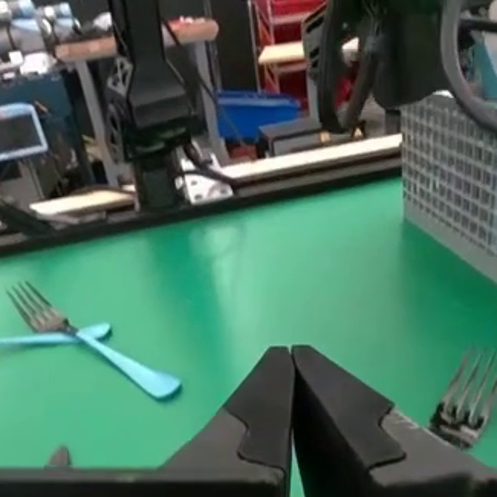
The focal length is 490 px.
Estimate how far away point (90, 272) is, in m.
0.484
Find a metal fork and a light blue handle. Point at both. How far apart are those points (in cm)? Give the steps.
Metal fork: at (462, 413), depth ≈ 26.8 cm
Light blue handle: at (153, 381), depth ≈ 32.8 cm
Difference in the image plane ≈ 17.9 cm
Depth difference = 32.8 − 26.8 = 6.0 cm
Total distance = √(difference in the image plane² + depth difference²) = √(17.9² + 6.0²) = 18.9 cm
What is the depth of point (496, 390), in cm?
27.9
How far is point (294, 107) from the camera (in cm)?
256.9
